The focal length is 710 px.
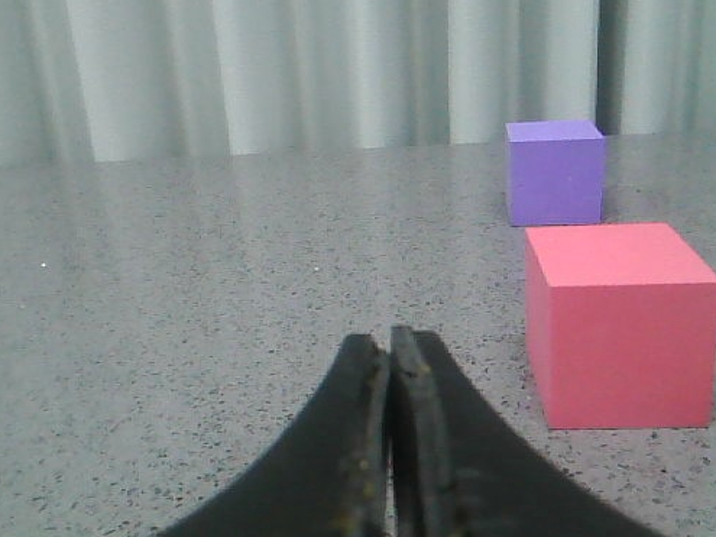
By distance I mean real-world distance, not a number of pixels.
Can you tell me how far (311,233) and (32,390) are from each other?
21.4 centimetres

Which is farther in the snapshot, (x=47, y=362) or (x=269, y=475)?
(x=47, y=362)

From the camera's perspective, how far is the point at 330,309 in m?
0.385

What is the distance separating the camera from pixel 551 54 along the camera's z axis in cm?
69.3

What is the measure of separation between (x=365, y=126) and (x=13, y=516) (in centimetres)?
53.0

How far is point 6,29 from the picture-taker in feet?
2.346

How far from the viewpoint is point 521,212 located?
18.79 inches

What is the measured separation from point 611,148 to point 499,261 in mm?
292

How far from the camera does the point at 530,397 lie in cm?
29.5

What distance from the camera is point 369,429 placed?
89 mm

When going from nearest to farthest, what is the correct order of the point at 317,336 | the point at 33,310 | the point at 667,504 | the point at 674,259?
the point at 667,504 < the point at 674,259 < the point at 317,336 < the point at 33,310

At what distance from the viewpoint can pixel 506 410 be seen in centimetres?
28.9

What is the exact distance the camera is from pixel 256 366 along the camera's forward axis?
1.102 feet

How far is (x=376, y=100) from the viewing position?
2.311 ft

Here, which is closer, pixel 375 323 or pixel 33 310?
pixel 375 323

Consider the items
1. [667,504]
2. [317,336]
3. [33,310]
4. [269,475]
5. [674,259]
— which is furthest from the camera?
[33,310]

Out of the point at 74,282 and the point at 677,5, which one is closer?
the point at 74,282

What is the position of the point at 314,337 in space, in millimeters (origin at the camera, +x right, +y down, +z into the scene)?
(-21, 34, 358)

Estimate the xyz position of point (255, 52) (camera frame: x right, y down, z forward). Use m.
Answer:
(-0.103, -0.215, 0.701)

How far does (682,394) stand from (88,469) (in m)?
0.223

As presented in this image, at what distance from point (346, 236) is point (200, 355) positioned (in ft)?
0.540

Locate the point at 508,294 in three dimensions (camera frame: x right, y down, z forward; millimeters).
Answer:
(82, 14, 384)
